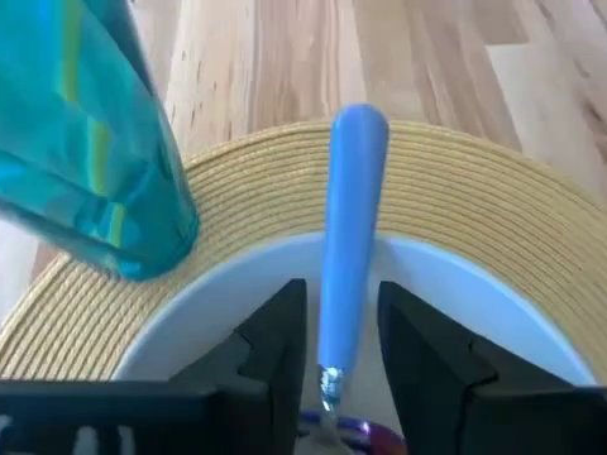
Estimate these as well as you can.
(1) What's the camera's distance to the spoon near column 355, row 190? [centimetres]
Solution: 12.7 cm
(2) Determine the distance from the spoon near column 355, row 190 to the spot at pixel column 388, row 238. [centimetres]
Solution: 2.2 cm
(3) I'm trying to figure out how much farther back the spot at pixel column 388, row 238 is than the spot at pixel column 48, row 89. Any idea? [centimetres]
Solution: 2.7 cm
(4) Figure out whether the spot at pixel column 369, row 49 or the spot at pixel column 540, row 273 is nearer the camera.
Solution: the spot at pixel column 540, row 273
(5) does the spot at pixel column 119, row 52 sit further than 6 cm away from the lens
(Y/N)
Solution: Y
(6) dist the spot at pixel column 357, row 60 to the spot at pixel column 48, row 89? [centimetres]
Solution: 22.6 cm
